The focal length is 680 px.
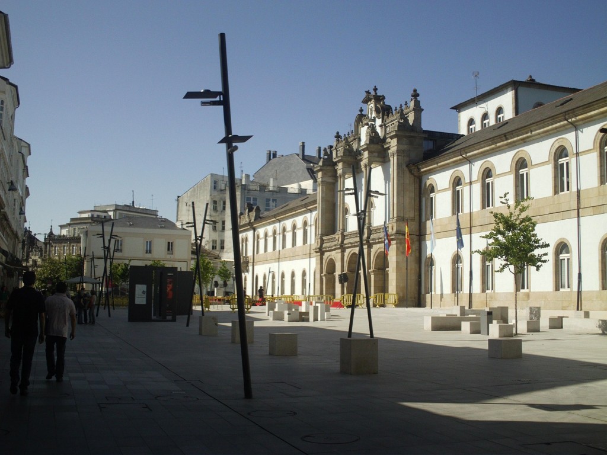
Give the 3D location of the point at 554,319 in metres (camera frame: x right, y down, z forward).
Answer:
(9.84, 3.59, 26.62)

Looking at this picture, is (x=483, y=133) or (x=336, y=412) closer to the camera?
(x=336, y=412)

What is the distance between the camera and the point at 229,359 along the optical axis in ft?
51.6

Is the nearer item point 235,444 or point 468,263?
point 235,444

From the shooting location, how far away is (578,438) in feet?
23.8

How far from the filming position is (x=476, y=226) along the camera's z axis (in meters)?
41.3

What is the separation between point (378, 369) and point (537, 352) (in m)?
6.17

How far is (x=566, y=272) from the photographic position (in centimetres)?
3384

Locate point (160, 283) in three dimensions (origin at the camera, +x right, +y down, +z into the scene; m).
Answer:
(-7.46, 2.93, 35.53)

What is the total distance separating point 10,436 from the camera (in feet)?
23.2

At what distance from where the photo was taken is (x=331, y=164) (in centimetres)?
5941

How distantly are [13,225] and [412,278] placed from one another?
36.2 meters

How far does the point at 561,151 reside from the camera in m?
34.9

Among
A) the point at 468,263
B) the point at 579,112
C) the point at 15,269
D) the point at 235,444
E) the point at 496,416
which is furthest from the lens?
the point at 15,269

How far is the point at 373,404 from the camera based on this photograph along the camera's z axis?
31.2 feet

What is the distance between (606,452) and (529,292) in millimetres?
30802

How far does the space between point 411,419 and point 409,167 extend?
40747 mm

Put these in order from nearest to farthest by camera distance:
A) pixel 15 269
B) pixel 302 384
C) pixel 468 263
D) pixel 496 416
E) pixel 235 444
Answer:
pixel 235 444, pixel 496 416, pixel 302 384, pixel 468 263, pixel 15 269

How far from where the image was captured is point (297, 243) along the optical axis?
6919 centimetres

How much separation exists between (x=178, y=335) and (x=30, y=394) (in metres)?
14.4

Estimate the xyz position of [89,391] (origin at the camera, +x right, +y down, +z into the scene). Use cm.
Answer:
(-327, 252, 1040)

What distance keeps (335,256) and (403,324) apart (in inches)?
994

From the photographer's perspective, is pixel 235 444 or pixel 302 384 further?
pixel 302 384
